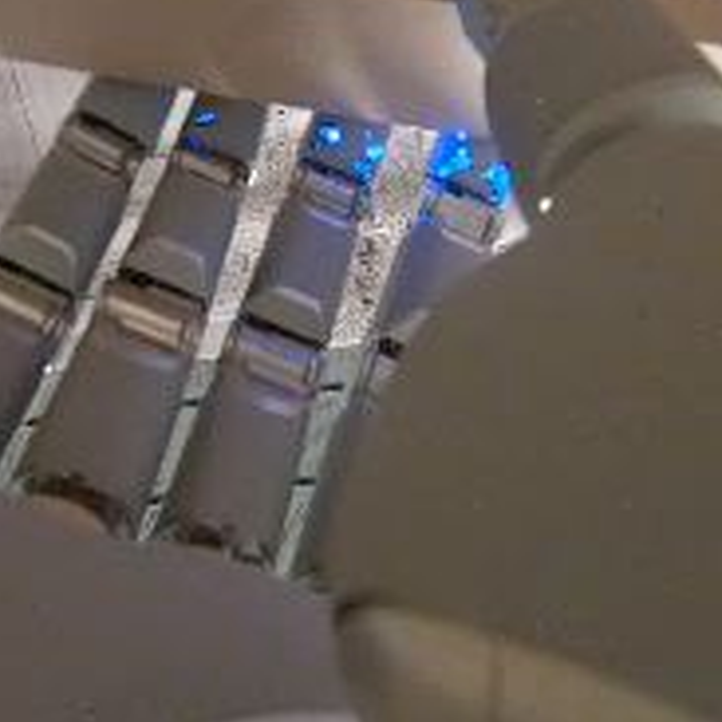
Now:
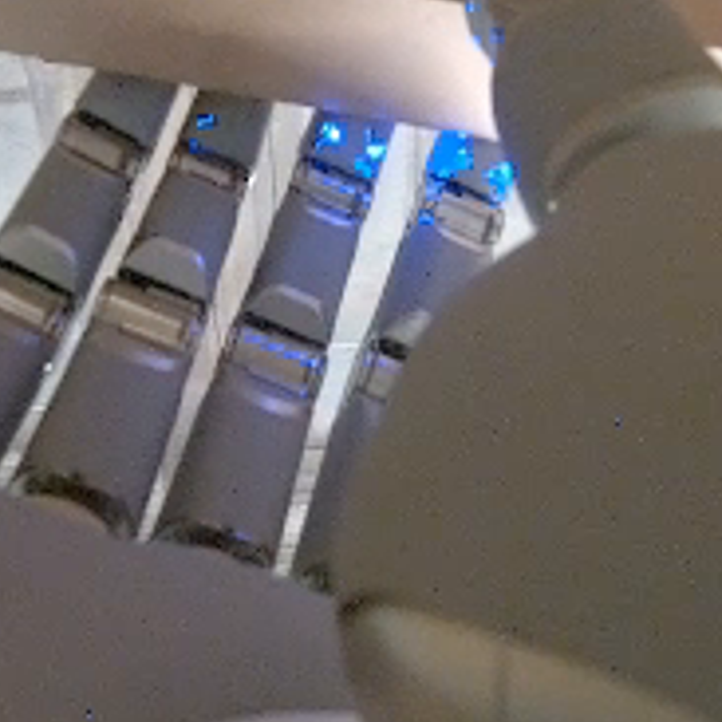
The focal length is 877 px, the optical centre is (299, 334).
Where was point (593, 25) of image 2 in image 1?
on the gripper
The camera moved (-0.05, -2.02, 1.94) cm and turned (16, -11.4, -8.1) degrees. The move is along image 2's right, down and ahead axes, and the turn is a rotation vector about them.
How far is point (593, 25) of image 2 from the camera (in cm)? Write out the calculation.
Same point in image 1: it moves with the camera, so can't triangulate
Depth by eye ~ 9.0 cm
